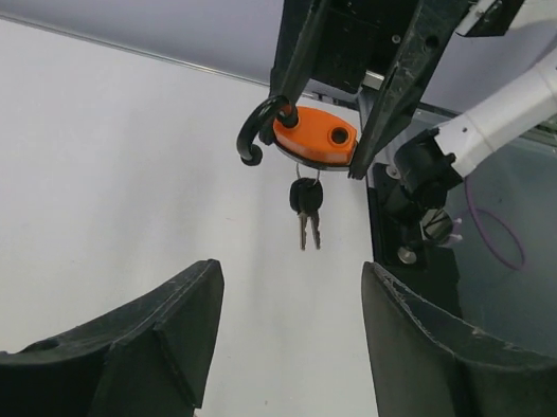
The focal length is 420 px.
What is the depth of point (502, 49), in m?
0.739
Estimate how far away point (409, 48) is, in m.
0.219
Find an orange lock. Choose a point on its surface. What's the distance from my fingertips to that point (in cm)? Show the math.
Where the fingertips would meet: pixel (290, 267), depth ≈ 15.0 cm
Orange lock: pixel (321, 139), depth ≈ 20.8 cm
Forward = object depth - fingertip depth = 20.8 - 15.0 = 5.8 cm
Right of the fingertips ≈ 1.4 cm
Down from the fingertips ≈ -5.8 cm
Straight-line distance = sqrt(forward^2 + right^2 + down^2) = sqrt(5.8^2 + 1.4^2 + (-5.8)^2) = 8.3 cm
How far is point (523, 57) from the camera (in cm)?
75.1
